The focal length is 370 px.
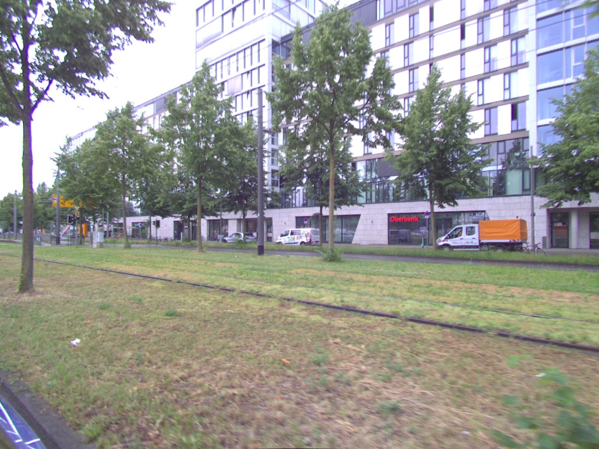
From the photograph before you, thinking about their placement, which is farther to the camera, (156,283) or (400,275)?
(400,275)

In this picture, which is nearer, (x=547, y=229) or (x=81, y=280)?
(x=81, y=280)

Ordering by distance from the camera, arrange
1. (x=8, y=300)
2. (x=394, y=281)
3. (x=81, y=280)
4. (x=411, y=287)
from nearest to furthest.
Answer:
(x=8, y=300)
(x=411, y=287)
(x=394, y=281)
(x=81, y=280)

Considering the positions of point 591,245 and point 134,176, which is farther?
point 591,245

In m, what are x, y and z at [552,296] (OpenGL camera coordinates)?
(5.13, -1.41, -7.59)

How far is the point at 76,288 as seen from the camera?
31.3ft

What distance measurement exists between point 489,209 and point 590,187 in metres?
15.9

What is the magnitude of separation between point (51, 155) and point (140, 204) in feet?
59.8

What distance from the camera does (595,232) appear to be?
3188 centimetres

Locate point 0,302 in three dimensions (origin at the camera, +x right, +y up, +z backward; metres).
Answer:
(-5.70, -1.44, -7.13)

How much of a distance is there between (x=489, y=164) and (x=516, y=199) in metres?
13.8

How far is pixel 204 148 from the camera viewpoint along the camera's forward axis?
75.8 feet

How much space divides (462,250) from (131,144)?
25.5 m

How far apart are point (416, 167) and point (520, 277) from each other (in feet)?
53.2

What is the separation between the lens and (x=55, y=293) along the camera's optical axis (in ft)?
27.7

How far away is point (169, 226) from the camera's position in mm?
73068

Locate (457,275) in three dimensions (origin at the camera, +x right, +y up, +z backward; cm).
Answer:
(475, -149, -1124)

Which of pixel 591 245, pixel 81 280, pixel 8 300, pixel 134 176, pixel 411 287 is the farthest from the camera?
pixel 591 245

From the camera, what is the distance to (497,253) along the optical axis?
71.7 ft

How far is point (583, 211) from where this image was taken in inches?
1270

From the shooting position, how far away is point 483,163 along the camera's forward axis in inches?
897

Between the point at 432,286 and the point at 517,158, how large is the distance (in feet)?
115

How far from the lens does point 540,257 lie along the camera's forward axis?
20082 millimetres
